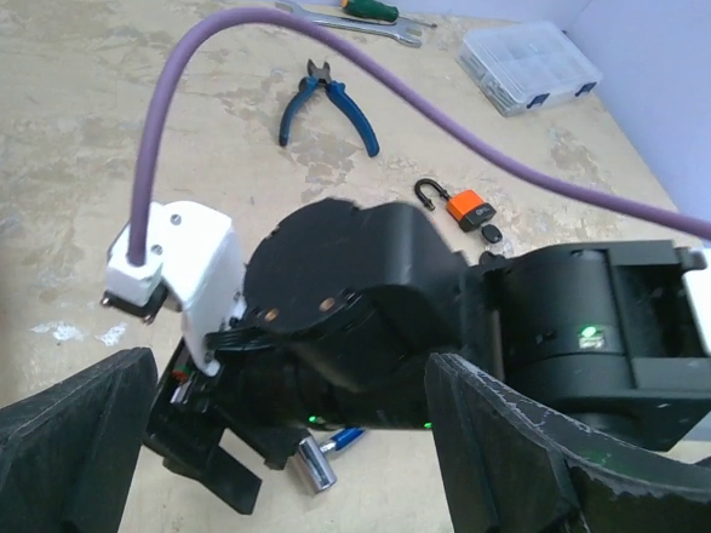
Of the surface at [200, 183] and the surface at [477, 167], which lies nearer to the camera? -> surface at [200, 183]
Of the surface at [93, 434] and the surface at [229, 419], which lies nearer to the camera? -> surface at [93, 434]
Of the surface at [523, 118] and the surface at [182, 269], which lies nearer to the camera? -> surface at [182, 269]
